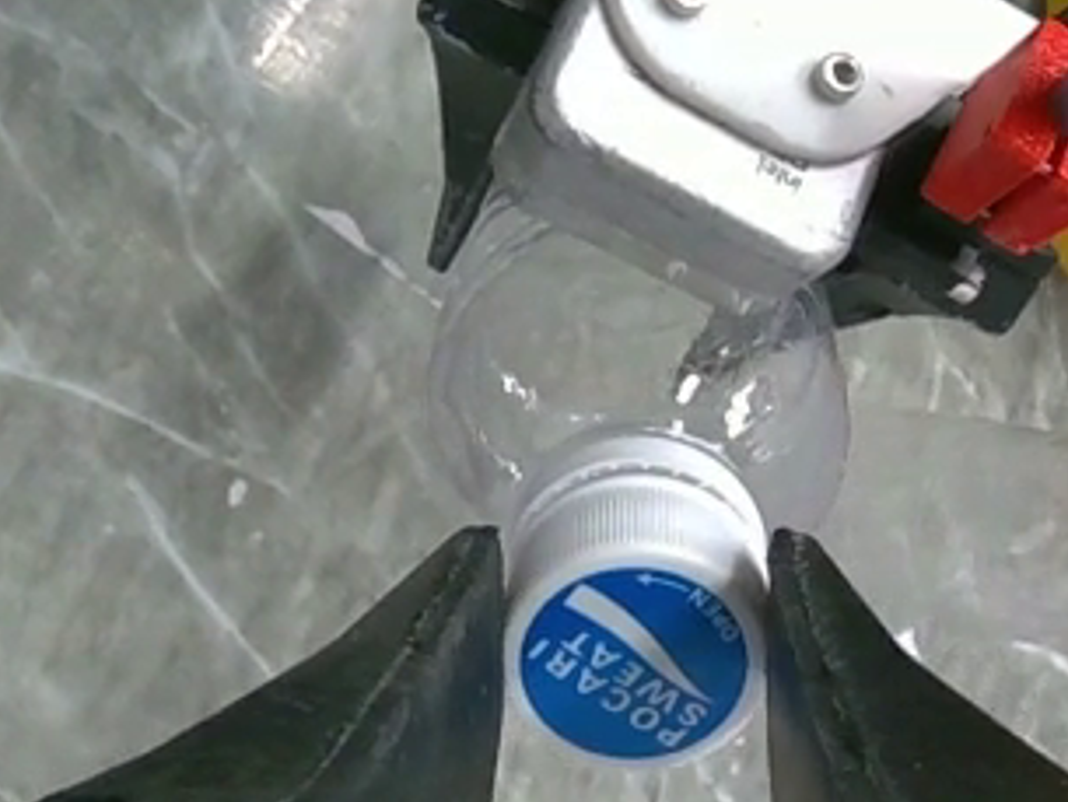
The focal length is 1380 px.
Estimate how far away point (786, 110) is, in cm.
15.6
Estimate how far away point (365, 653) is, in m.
0.106
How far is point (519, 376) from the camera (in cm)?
19.5
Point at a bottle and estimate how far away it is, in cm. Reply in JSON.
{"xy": [985, 534], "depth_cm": 39.4}
